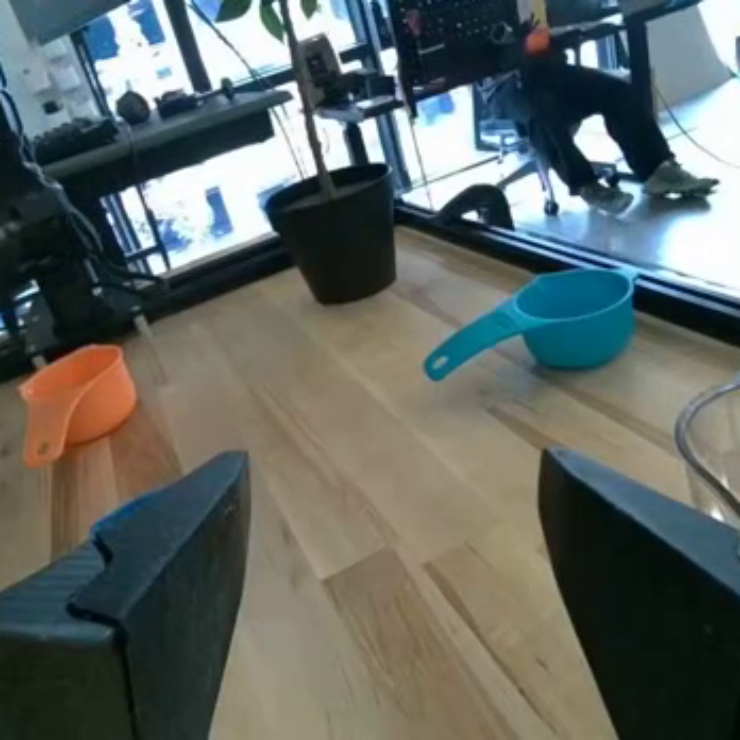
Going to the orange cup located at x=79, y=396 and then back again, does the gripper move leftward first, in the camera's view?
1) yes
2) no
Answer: 1
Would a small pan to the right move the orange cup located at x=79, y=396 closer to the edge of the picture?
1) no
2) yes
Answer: 2
